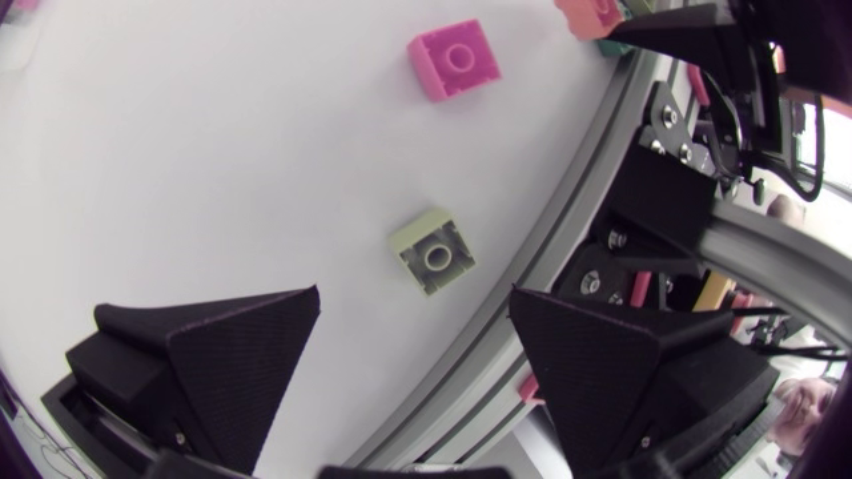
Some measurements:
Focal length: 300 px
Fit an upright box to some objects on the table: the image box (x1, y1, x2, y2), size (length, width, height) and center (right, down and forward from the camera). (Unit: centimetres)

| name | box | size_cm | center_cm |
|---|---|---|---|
| pink toy block | [407, 20, 501, 101] | [3.7, 3.1, 2.3] | [1.1, -8.1, 12.1] |
| light green toy block | [389, 208, 475, 295] | [3.6, 3.1, 2.3] | [0.2, 0.4, 15.1] |

